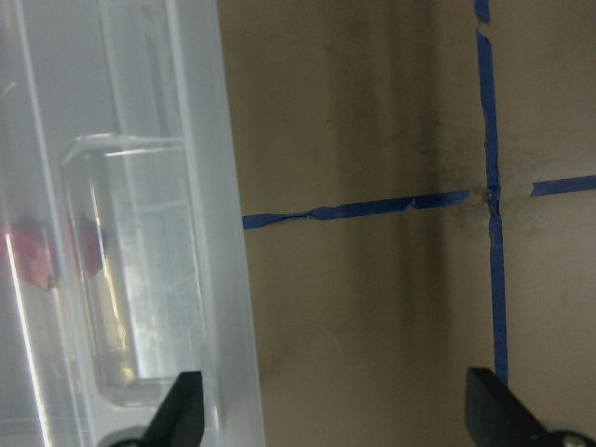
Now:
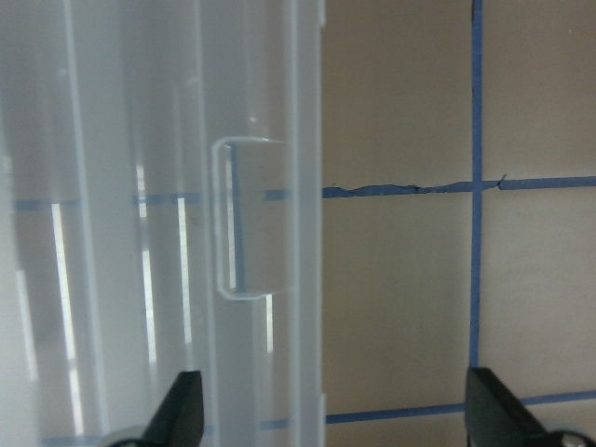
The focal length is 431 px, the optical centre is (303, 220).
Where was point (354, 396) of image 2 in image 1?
out of view
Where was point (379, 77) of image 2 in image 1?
out of view
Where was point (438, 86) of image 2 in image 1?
out of view
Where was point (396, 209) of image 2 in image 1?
out of view
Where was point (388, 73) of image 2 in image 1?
out of view
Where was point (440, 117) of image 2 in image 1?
out of view
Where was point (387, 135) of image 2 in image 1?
out of view
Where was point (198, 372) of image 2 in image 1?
on the gripper
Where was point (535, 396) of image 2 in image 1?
out of view
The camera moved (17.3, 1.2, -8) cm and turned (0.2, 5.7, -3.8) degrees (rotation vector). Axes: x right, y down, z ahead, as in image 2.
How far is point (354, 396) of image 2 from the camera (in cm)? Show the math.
In image 1: out of view, so can't triangulate
Estimated depth ≈ 44.8 cm
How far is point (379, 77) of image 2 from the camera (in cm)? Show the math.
In image 1: out of view, so can't triangulate
Estimated depth ≈ 40.3 cm
